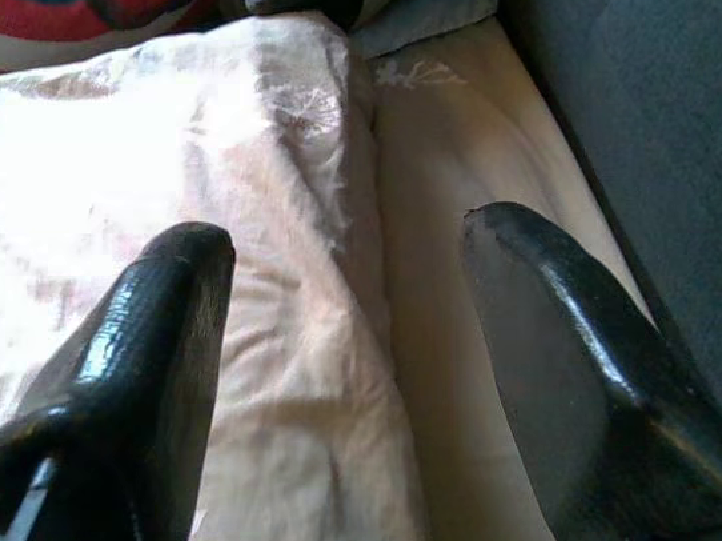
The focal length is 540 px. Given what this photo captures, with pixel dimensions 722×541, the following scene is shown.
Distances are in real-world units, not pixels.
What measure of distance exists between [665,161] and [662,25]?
8.1 centimetres

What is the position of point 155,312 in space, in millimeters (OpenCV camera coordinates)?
(-25, 5, 64)

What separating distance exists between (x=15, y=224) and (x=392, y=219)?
0.278 metres

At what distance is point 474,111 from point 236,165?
0.974 feet

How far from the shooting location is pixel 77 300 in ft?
0.964

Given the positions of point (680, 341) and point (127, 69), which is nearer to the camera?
point (680, 341)

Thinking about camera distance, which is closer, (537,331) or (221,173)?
(537,331)

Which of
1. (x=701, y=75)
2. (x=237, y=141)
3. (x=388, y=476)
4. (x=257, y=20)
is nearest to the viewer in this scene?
(x=388, y=476)

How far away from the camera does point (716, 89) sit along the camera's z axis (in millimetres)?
281

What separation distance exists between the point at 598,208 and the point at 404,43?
29.1 cm

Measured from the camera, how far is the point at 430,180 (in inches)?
18.98

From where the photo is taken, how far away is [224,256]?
9.1cm

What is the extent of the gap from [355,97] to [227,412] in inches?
10.85

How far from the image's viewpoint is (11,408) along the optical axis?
0.254 m

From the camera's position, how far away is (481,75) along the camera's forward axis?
56.6 centimetres

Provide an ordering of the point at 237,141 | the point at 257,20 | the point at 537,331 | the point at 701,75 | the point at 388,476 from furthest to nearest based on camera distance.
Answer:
the point at 257,20, the point at 237,141, the point at 701,75, the point at 388,476, the point at 537,331

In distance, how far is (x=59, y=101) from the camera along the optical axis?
446mm

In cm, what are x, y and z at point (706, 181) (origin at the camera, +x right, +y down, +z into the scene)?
(19.2, -4.9, 29.9)

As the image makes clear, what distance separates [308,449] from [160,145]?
249 millimetres

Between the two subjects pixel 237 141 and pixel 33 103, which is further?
pixel 33 103

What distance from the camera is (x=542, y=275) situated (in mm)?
71

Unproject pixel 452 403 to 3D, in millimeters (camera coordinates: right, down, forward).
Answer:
(60, 87, 356)

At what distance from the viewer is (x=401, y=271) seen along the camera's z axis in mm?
419
